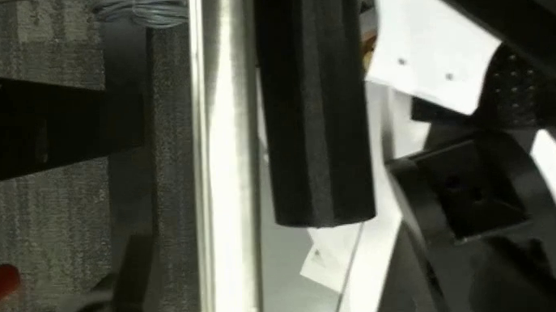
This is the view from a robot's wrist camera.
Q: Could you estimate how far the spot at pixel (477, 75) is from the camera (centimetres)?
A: 23.0 centimetres
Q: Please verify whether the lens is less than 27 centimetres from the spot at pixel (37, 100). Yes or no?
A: No
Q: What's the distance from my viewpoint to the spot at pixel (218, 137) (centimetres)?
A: 18.3 centimetres
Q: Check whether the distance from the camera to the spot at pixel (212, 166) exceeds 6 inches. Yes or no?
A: Yes
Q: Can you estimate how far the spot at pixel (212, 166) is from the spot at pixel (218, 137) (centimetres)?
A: 0.9 centimetres
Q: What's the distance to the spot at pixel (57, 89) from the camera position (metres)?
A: 0.539 metres
